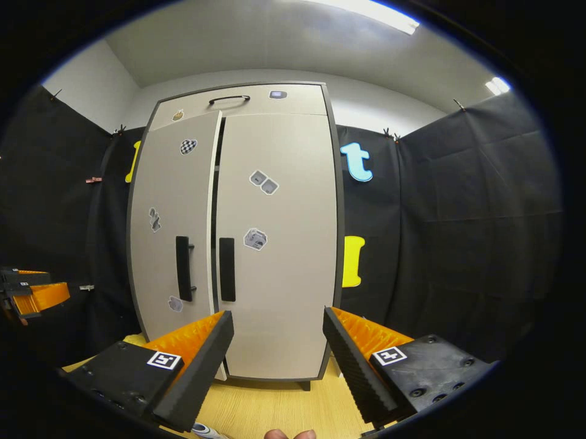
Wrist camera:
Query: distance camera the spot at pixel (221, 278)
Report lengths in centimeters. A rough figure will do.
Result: 32 centimeters.
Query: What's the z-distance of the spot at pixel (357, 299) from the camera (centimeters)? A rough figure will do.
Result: 106 centimeters.
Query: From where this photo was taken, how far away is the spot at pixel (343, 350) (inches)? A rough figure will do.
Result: 3 inches.
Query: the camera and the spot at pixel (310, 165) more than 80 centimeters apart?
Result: No.
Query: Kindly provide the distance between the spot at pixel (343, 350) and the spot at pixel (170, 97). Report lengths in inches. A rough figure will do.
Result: 30 inches.
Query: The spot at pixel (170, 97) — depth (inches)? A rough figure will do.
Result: 16 inches.
